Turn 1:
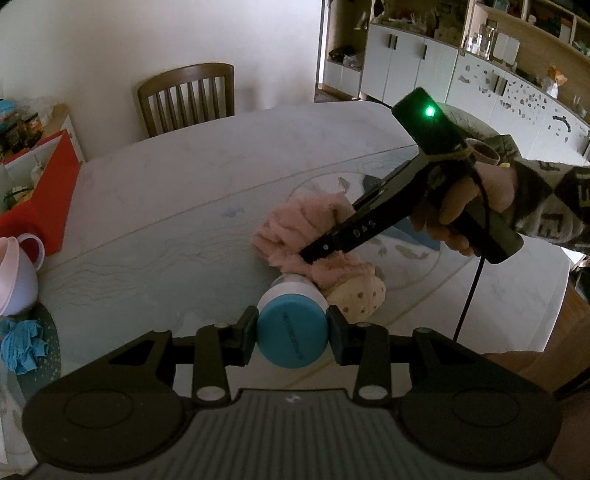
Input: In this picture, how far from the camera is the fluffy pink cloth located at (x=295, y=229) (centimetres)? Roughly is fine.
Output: 29cm.
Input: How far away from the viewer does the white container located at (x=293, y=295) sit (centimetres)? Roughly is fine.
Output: 14cm.
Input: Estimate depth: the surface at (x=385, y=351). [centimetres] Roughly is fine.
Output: 8cm.
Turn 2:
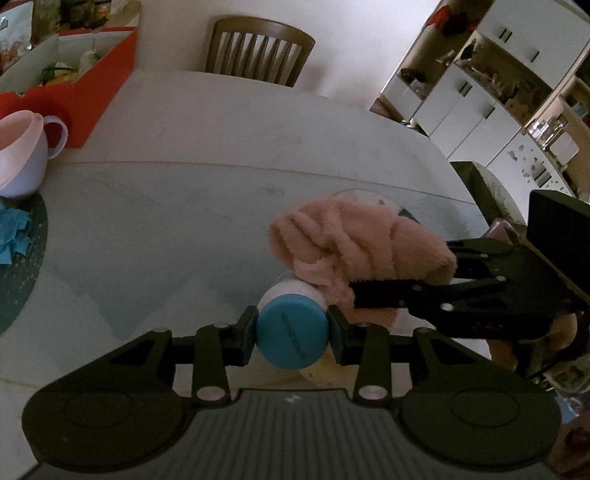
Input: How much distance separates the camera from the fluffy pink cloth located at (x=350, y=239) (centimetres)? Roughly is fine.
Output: 18cm.
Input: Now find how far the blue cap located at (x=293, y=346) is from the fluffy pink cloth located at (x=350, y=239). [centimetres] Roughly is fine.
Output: 8cm.
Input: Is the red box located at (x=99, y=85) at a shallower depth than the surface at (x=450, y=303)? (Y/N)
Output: N.
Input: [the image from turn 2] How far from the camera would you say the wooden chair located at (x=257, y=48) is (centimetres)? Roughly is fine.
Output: 99cm.
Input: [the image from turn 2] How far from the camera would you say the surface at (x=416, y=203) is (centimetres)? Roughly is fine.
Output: 51cm.
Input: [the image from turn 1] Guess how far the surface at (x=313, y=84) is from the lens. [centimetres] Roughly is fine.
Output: 142cm.
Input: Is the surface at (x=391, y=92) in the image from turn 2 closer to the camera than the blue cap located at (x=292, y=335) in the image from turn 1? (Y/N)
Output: N.
